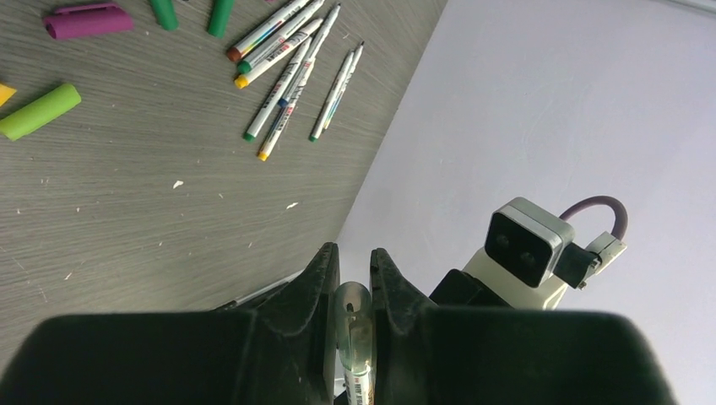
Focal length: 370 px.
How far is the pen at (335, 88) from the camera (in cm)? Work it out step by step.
Physical span ~ 12.9 cm
Opposite edges: (312, 141), (353, 51)
Apparent span = sqrt((353 - 312)**2 + (141 - 51)**2) = 99 px
Distance = focal length * physical span / apparent span = 370 * 12.9 / 99 = 48.2 cm
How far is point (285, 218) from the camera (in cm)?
55.5
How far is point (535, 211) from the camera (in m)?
0.21
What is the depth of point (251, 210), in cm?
45.7
